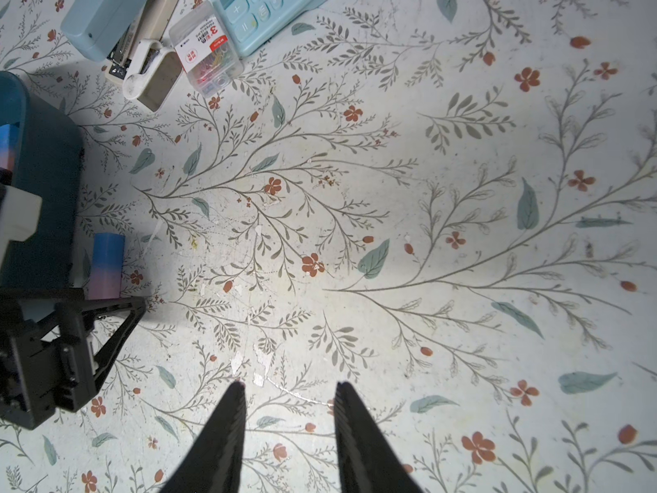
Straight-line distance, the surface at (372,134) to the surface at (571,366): 20.5 cm.
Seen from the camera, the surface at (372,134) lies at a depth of 24.0 cm.
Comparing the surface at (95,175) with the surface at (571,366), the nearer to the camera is the surface at (571,366).
